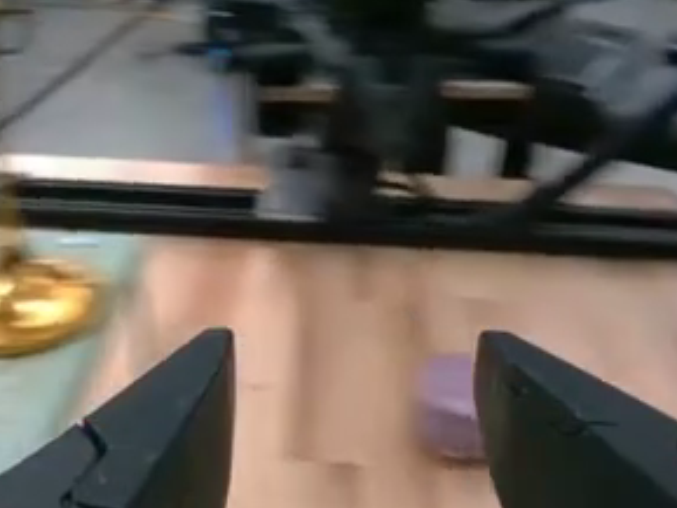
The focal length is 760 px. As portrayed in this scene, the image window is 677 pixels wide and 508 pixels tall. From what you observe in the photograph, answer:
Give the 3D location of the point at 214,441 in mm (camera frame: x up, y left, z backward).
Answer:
(-22, 15, -88)

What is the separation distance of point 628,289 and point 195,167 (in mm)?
457

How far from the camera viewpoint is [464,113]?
523 mm

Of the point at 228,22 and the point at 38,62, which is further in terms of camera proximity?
the point at 38,62

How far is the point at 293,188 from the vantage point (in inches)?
29.16

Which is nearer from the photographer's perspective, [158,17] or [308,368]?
[308,368]

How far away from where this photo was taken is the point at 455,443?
438mm

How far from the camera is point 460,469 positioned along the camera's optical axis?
0.44 m

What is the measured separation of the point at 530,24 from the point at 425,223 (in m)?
0.54

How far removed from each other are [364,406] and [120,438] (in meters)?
0.43

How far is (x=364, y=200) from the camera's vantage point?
68.7 centimetres

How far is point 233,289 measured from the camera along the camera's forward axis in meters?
0.61

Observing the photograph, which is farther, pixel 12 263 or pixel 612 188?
pixel 612 188

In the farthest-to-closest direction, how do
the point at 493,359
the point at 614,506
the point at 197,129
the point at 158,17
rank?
the point at 158,17
the point at 197,129
the point at 493,359
the point at 614,506

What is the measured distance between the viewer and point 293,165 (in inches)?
30.96

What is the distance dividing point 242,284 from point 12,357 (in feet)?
1.18

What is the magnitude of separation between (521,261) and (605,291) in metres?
0.07

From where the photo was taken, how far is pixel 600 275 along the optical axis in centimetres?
66.6

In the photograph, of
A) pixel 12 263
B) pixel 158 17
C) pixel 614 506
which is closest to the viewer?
pixel 614 506

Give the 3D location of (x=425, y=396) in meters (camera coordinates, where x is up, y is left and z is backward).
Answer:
(-0.082, -0.049, -0.443)

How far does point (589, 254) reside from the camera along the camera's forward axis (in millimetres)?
694

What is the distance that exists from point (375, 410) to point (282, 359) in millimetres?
80

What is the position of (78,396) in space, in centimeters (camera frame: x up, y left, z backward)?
(-4.8, 8.7, -25.1)
